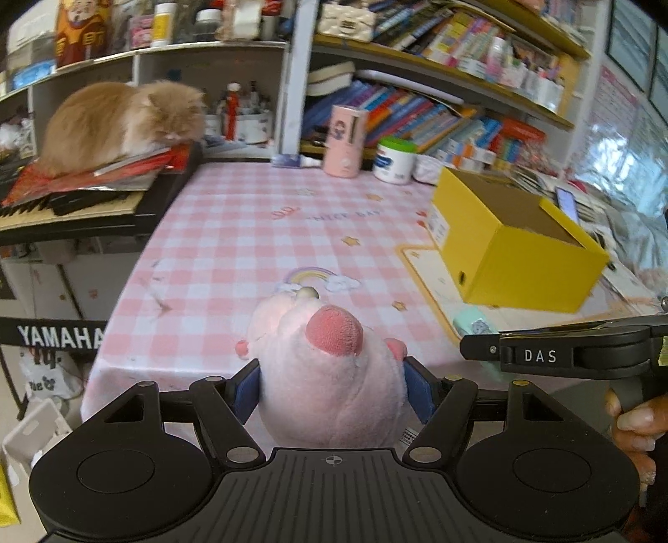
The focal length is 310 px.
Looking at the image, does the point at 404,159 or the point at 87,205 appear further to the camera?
the point at 404,159

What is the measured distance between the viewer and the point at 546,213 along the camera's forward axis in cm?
50.7

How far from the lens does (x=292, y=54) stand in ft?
1.847

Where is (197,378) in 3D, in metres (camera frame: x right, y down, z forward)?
(-0.126, 0.082, 0.257)

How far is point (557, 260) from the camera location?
0.347 metres

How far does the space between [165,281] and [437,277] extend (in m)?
0.364

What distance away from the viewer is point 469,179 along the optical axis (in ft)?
1.622

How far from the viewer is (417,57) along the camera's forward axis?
61.5 centimetres

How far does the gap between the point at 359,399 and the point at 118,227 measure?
1.743 ft

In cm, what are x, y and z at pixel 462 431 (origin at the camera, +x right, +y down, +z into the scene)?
(3.2, 3.6, 6.9)

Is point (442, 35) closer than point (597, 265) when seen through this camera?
No

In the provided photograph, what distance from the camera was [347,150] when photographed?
2.171 ft

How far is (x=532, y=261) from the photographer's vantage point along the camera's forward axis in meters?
0.346

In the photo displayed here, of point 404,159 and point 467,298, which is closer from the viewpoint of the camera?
point 467,298

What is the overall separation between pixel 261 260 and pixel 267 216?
0.127 m

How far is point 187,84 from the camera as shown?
0.772m

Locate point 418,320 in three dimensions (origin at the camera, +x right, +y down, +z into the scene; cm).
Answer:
(9.7, 3.8, 35.6)

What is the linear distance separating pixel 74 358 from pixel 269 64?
45.89 inches

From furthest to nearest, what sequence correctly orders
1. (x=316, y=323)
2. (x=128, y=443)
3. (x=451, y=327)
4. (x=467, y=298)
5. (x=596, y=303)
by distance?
(x=596, y=303)
(x=467, y=298)
(x=451, y=327)
(x=316, y=323)
(x=128, y=443)

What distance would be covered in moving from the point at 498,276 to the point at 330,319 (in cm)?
32.6

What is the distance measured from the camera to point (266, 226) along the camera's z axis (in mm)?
474

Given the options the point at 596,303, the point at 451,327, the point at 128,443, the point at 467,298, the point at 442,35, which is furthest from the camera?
the point at 442,35

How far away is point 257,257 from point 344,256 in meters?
0.120
